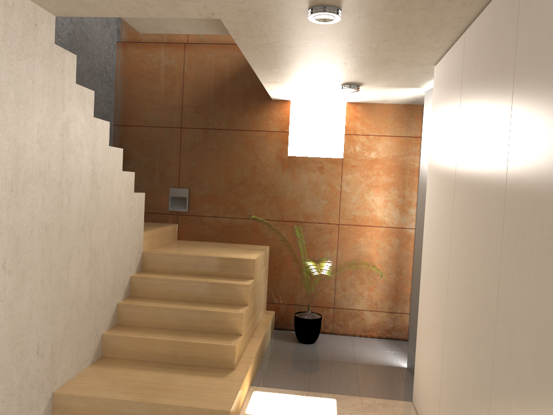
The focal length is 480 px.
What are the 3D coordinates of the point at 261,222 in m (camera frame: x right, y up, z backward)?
(-0.15, -0.15, -4.96)

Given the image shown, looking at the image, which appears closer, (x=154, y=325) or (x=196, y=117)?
(x=154, y=325)

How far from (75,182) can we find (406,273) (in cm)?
346

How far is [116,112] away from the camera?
5418 millimetres

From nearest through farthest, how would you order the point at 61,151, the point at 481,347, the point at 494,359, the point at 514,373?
1. the point at 514,373
2. the point at 494,359
3. the point at 481,347
4. the point at 61,151

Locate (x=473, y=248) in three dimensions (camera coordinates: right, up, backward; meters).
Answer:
(0.95, -0.20, -2.31)

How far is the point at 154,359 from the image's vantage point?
12.0ft

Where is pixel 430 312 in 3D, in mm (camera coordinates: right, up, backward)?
(1016, -691, -3168)

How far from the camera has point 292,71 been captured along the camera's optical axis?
3.88m

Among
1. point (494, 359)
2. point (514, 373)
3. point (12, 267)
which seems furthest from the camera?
point (12, 267)

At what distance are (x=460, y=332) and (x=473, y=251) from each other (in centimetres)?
45

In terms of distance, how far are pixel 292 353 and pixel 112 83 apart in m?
3.50

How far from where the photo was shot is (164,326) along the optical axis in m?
3.89

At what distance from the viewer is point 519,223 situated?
1.77 metres

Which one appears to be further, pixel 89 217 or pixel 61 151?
pixel 89 217

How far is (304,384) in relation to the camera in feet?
12.7

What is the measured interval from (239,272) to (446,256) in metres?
2.02

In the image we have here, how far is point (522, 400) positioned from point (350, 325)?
3.61 metres

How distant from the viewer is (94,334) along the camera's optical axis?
3.57 m

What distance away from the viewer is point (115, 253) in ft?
12.6

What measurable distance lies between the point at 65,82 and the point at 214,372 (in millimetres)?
2222

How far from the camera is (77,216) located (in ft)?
10.6

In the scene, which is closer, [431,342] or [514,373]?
[514,373]
